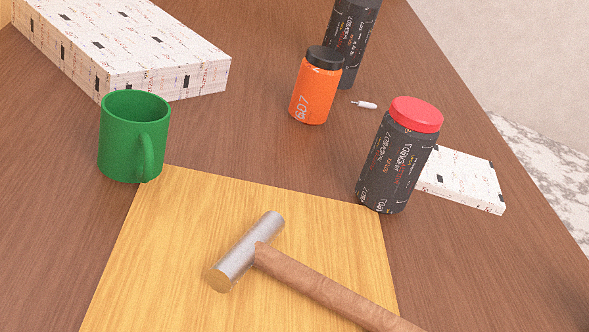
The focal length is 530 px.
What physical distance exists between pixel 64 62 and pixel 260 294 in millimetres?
453

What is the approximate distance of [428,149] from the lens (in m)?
0.602

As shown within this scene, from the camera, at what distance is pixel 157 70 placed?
70.0 centimetres

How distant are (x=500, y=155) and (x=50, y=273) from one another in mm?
712

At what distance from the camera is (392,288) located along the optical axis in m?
0.547

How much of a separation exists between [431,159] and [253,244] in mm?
372

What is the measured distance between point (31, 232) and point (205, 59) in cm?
36.3

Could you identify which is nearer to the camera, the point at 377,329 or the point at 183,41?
the point at 377,329

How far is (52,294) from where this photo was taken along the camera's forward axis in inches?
17.26

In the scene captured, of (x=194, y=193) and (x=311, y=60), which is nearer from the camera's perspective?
(x=194, y=193)

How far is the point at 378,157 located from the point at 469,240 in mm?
163

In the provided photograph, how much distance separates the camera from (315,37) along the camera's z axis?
3.715ft

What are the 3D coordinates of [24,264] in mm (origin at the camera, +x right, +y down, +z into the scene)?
(-233, 85, 456)

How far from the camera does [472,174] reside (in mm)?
773

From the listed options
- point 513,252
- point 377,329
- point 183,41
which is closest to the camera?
point 377,329

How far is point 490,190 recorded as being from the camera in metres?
0.748

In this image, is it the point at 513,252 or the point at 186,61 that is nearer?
the point at 513,252

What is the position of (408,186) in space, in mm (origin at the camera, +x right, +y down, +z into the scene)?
(135, 24, 627)

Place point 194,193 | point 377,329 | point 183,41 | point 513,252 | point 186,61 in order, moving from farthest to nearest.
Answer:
point 183,41 > point 186,61 > point 513,252 > point 194,193 > point 377,329

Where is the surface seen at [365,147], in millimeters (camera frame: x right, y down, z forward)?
(105, -28, 787)

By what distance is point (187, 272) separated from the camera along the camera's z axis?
0.493 metres

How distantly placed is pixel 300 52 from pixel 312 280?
63.6 centimetres

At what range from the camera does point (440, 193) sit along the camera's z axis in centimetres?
72.4
